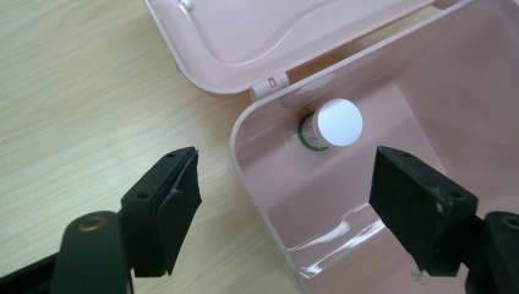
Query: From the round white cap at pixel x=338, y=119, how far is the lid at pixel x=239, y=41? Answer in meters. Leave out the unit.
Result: 0.101
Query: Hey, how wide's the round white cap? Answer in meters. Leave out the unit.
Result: 0.042
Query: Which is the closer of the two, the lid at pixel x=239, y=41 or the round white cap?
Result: lid
